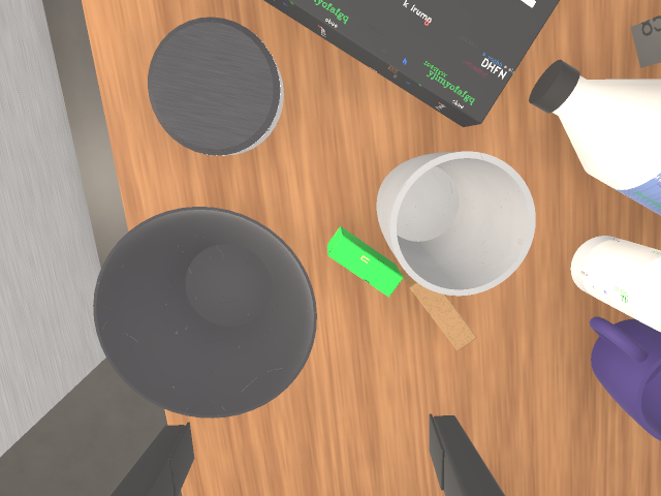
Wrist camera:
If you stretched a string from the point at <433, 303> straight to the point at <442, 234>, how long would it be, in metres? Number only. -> 0.06
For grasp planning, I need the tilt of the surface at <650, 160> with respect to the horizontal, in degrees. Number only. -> 31
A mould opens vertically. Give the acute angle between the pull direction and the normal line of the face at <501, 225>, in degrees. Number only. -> 89
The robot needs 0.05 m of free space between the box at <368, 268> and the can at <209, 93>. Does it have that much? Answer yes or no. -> Yes.
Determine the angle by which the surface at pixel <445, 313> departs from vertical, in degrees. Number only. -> 90
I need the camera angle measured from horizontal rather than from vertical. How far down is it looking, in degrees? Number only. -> 78
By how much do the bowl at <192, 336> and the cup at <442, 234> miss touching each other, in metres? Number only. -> 0.05
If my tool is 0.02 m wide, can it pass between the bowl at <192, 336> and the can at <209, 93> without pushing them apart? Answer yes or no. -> Yes.
